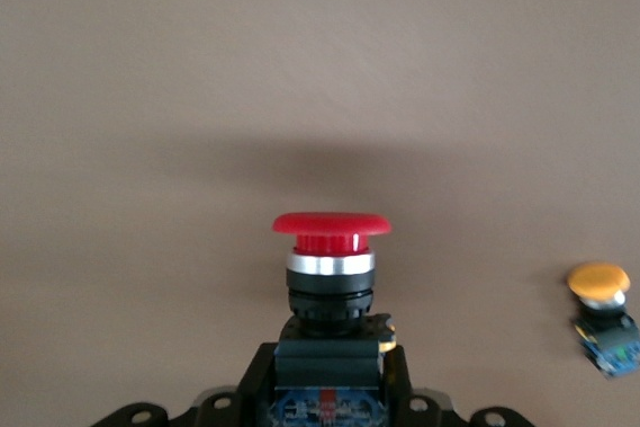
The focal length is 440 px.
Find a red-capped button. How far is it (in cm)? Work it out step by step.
Location: (326, 233)
Endpoints: (331, 213), (331, 255)
Size in the image = 255 - 213 = 42 px
Real size ≈ 1.4 cm
Depth = focal length × real size / size in the image = 440 × 1.4 / 42 = 14.7 cm
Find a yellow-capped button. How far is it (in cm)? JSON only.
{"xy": [596, 281], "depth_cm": 31.6}
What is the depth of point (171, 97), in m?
0.29
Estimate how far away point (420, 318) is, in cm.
33.7
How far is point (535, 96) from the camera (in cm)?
30.2
